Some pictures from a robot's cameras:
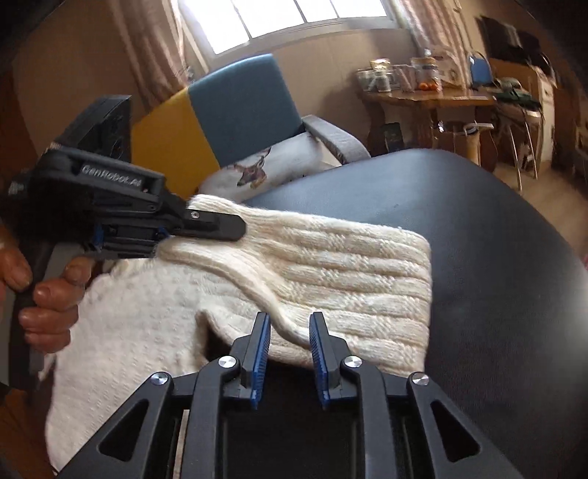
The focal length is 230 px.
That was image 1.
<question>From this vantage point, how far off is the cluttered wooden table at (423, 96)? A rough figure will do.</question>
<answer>approx. 591 mm</answer>
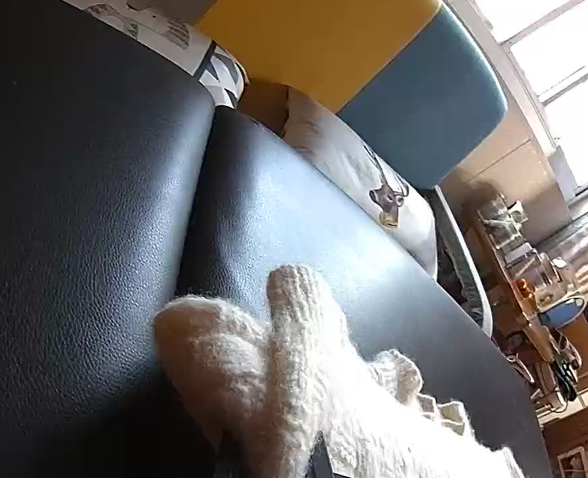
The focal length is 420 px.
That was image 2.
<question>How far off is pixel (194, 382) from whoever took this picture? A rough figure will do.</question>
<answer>approx. 122 mm</answer>
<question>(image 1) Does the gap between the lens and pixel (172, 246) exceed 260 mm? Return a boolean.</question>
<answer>false</answer>
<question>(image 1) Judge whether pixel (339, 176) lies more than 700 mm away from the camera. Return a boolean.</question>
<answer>false</answer>
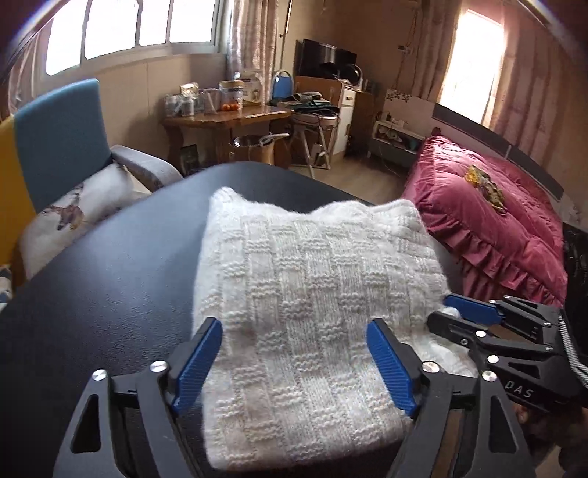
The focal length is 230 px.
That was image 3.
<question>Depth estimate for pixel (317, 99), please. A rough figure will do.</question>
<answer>approx. 1323 mm</answer>
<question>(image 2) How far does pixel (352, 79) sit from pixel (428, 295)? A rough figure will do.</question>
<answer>approx. 604 mm</answer>
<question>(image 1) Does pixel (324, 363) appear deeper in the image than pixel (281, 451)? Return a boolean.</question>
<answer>false</answer>
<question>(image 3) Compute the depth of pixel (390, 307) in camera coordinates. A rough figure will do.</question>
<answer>approx. 140 mm</answer>
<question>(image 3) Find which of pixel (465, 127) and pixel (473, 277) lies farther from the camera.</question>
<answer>pixel (465, 127)</answer>
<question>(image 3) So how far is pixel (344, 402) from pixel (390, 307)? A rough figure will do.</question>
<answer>approx. 70 mm</answer>
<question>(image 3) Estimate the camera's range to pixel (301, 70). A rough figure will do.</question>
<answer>approx. 1547 mm</answer>
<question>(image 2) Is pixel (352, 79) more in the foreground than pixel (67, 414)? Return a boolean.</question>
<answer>false</answer>
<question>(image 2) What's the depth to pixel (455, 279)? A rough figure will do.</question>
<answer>approx. 1036 mm</answer>
